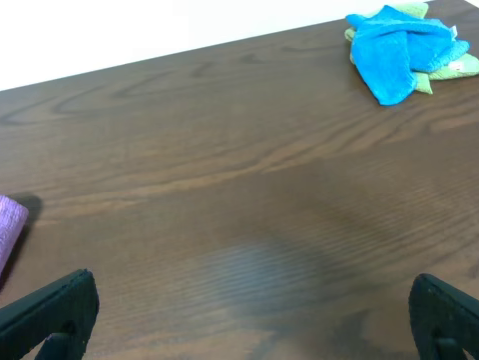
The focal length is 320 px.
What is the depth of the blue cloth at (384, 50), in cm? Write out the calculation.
True span ≈ 13.2 cm
Edge pixels: (359, 70), (427, 19)
Span in pixels = √((427 − 359)² + (70 − 19)²) = 85 px
Distance = focal length × true span / span in pixels = 320 × 13.2 / 85 = 49.7 cm
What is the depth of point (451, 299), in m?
0.07
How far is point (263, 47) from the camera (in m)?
0.60
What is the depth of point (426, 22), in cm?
48.4
